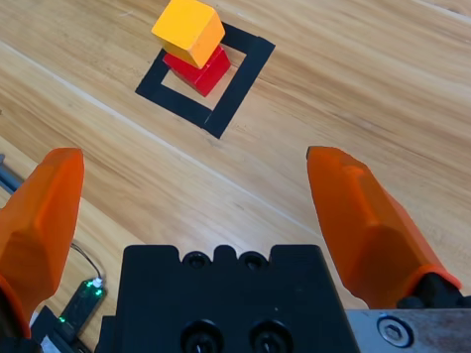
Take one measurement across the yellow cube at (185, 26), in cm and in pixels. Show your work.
True size ≈ 5.1 cm
Edges: (162, 12), (216, 47)
Size in pixels = √((216 − 162)² + (47 − 12)²) = 64 px
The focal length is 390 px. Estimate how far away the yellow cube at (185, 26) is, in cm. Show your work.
Depth = focal length × true size / size in pixels = 390 × 5.1 / 64 = 31.1 cm
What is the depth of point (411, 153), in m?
0.31
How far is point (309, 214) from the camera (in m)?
0.33
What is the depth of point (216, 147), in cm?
36.0
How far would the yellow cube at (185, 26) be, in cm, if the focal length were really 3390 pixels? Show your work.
Depth = focal length × true size / size in pixels = 3390 × 5.1 / 64 = 270.1 cm
